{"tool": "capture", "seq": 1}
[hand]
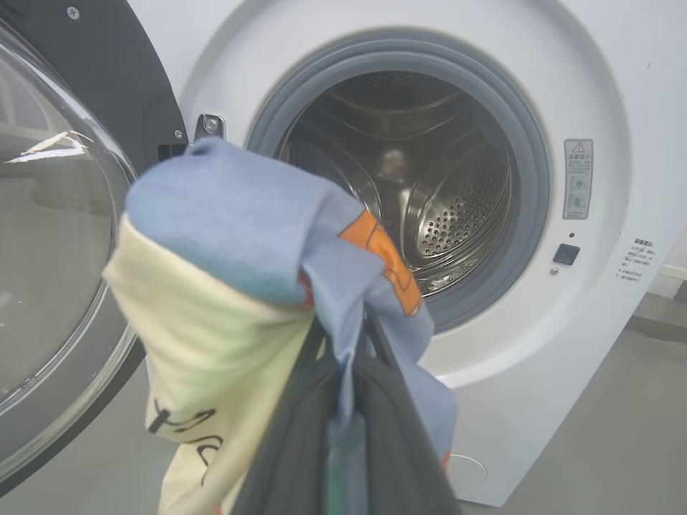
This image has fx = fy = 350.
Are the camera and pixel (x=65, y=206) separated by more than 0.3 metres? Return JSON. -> {"result": false}
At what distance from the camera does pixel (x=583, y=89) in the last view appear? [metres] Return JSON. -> {"result_m": 0.290}
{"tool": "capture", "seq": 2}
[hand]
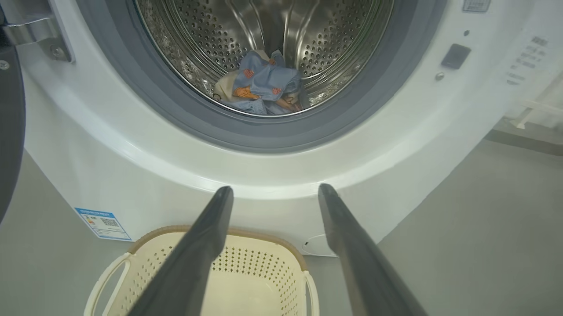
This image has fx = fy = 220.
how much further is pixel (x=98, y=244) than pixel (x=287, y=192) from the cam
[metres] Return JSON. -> {"result_m": 0.106}
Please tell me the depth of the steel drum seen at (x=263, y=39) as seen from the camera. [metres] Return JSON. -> {"result_m": 0.496}
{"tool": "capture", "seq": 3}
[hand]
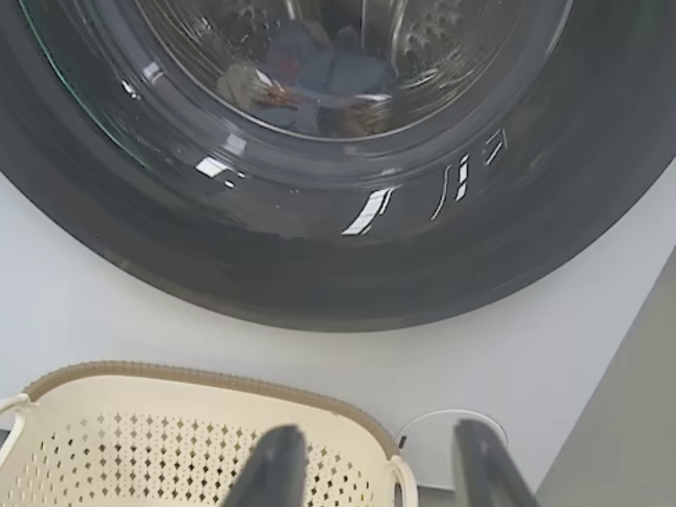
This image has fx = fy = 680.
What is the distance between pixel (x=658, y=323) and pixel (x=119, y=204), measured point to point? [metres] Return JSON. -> {"result_m": 0.857}
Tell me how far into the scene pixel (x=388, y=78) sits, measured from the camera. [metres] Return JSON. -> {"result_m": 0.474}
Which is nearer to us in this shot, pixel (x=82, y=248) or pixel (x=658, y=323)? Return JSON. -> {"result": "pixel (x=82, y=248)"}
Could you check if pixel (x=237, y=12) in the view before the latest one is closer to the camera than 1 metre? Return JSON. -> {"result": true}
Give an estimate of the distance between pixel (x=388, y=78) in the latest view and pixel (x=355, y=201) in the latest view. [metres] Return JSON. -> {"result_m": 0.088}
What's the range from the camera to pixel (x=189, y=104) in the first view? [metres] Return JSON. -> {"result_m": 0.326}
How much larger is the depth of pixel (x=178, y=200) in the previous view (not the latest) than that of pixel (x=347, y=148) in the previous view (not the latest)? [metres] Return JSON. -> {"result_m": 0.052}
